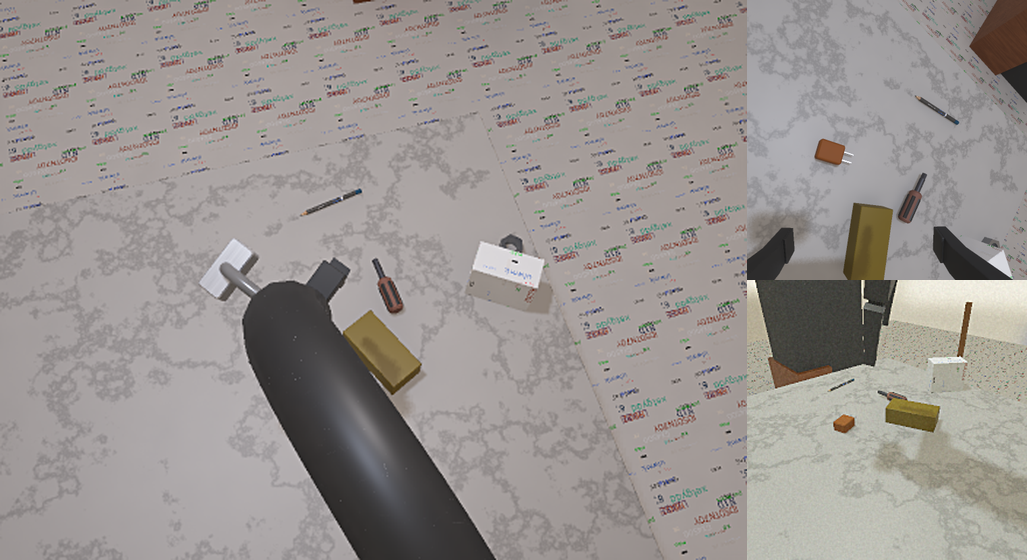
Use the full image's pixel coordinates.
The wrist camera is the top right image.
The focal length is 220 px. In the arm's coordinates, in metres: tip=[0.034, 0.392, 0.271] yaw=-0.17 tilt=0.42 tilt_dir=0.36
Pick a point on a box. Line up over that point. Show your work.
Box: at (868, 243)
Going straight down, the gripper lands at: (818, 202)
Offset right in the picture ≈ 0.065 m
Offset up in the picture ≈ -0.058 m
Picture right, in the arm's axes = (cos(yaw), sin(yaw)) = (cos(-0.17), sin(-0.17)) = (0.986, -0.169)
Picture up, in the arm's axes = (-sin(yaw), cos(yaw)) = (0.169, 0.986)
Move = offset right × picture right + offset up × picture up = 0.065 × (0.986, -0.169) + (-0.058) × (0.169, 0.986) = (0.054, -0.068) m
Goal = tip + move = (0.034, 0.392) + (0.054, -0.068) = (0.088, 0.324) m
Length of the move = √(0.054² + (-0.068)²) = 0.087 m
Lined up before the move (within 0.02 m)? 0.087 ≥ 0.02, so no
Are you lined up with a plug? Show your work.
Plug: at (831, 152)
Going straight down, the gripper lands at: (818, 202)
Offset right in the picture ≈ 0.014 m
Offset up in the picture ≈ 0.076 m
Picture right, in the arm's axes = (cos(yaw), sin(yaw)) = (cos(-0.17), sin(-0.17)) = (0.986, -0.169)
Picture up, in the arm's axes = (-sin(yaw), cos(yaw)) = (0.169, 0.986)
Move = offset right × picture right + offset up × picture up = 0.014 × (0.986, -0.169) + 0.076 × (0.169, 0.986) = (0.027, 0.073) m
Goal = tip + move = (0.034, 0.392) + (0.027, 0.073) = (0.061, 0.465) m
Length of the move = √(0.027² + 0.073²) = 0.078 m
Lined up (within 0.02 m)? 0.078 ≥ 0.02, so no
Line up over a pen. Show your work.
Pen: at (937, 110)
Going straight down, the gripper lands at: (818, 202)
Offset right in the picture ≈ 0.219 m
Offset up in the picture ≈ 0.157 m
Picture right, in the arm's axes = (cos(yaw), sin(yaw)) = (cos(-0.17), sin(-0.17)) = (0.986, -0.169)
Picture up, in the arm's axes = (-sin(yaw), cos(yaw)) = (0.169, 0.986)
Move = offset right × picture right + offset up × picture up = 0.219 × (0.986, -0.169) + 0.157 × (0.169, 0.986) = (0.242, 0.118) m
Goal = tip + move = (0.034, 0.392) + (0.242, 0.118) = (0.276, 0.510) m
Length of the move = √(0.242² + 0.118²) = 0.269 m
Lined up before the move (within 0.02 m)? 0.269 ≥ 0.02, so no
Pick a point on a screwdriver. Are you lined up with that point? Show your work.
Screwdriver: at (912, 202)
Going straight down, the gripper lands at: (818, 202)
Offset right in the picture ≈ 0.150 m
Offset up in the picture ≈ -0.005 m
Picture right, in the arm's axes = (cos(yaw), sin(yaw)) = (cos(-0.17), sin(-0.17)) = (0.986, -0.169)
Picture up, in the arm's axes = (-sin(yaw), cos(yaw)) = (0.169, 0.986)
Move = offset right × picture right + offset up × picture up = 0.150 × (0.986, -0.169) + (-0.005) × (0.169, 0.986) = (0.147, -0.030) m
Goal = tip + move = (0.034, 0.392) + (0.147, -0.030) = (0.181, 0.362) m
Length of the move = √(0.147² + (-0.030)²) = 0.150 m
Lined up (within 0.02 m)? 0.150 ≥ 0.02, so no
